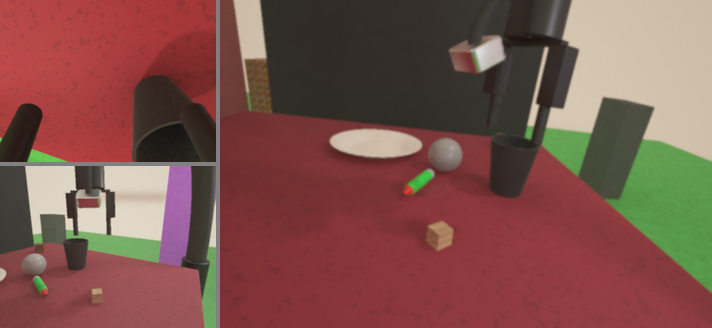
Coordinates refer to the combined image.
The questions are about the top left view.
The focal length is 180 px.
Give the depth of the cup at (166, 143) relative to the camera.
22.1cm

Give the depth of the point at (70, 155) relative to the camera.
31.5cm

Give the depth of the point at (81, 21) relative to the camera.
19.6cm

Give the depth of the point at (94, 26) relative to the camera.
19.9cm

